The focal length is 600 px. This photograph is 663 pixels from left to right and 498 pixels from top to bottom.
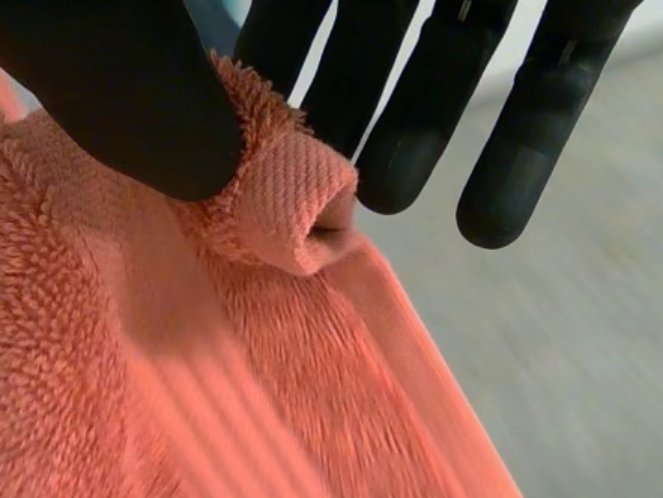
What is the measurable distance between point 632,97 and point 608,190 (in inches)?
6.22

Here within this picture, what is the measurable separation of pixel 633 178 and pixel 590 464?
347 millimetres

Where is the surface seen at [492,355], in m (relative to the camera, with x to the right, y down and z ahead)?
(0.176, 0.117, 0.661)

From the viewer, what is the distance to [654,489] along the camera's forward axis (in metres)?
0.554

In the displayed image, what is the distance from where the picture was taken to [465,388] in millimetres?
651

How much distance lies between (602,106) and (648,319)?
0.311m

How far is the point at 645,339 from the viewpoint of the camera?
62.4 cm

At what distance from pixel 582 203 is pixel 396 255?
23.4 cm

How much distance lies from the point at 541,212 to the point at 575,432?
265mm

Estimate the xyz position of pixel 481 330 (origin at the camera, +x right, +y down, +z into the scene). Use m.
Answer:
(0.170, 0.092, 0.680)

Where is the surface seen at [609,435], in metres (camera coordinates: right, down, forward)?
(0.270, 0.181, 0.587)

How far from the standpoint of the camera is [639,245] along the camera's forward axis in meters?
0.677

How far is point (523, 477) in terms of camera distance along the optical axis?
0.588 m

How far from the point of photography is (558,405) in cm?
61.5

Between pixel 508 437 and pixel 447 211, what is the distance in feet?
0.960

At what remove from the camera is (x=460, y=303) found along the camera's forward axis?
0.705 metres

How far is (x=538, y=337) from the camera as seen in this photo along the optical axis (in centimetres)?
65.7

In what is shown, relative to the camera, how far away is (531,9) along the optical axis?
2.751ft
